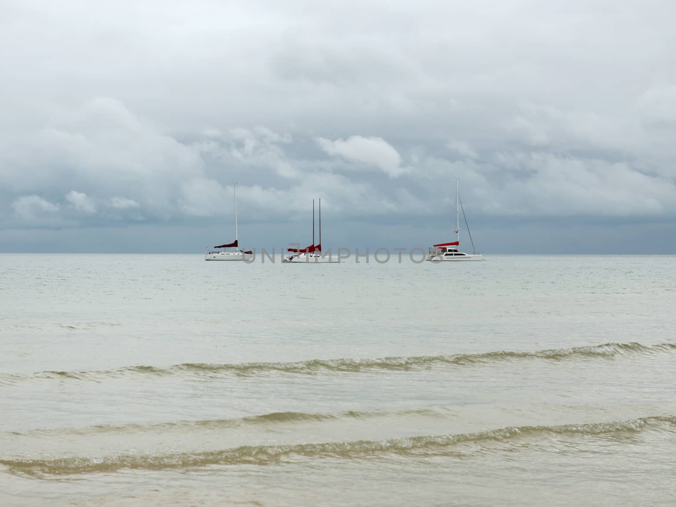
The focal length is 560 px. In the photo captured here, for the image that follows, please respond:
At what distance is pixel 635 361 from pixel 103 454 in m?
16.5

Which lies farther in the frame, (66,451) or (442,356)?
(442,356)

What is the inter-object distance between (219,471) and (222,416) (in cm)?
302

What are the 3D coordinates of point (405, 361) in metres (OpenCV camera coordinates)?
(2.16, 3.43, 17.72)

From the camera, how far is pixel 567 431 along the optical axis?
10.3 metres

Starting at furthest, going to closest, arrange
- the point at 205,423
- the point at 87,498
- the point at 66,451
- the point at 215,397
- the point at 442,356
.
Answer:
the point at 442,356 > the point at 215,397 > the point at 205,423 > the point at 66,451 > the point at 87,498

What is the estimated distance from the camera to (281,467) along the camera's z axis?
8.41 m

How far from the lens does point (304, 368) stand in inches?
656

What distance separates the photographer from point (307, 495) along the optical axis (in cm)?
728

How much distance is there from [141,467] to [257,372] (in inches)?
307

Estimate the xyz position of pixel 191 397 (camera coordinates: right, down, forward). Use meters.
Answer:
(-3.35, 3.31, 12.84)

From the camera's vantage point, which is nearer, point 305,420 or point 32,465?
point 32,465

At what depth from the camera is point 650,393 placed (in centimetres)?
1354

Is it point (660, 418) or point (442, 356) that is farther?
point (442, 356)

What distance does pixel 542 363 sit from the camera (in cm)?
1782

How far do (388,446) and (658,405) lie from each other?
22.3 ft

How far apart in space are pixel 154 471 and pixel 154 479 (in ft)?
1.13

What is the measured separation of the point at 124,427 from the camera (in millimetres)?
10298

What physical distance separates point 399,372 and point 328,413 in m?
5.14

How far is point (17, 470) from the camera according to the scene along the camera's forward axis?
807cm

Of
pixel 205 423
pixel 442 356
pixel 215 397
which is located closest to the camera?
pixel 205 423

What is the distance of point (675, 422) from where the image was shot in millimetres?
10846

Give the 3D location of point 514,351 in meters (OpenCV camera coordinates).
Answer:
(6.35, 3.53, 20.06)
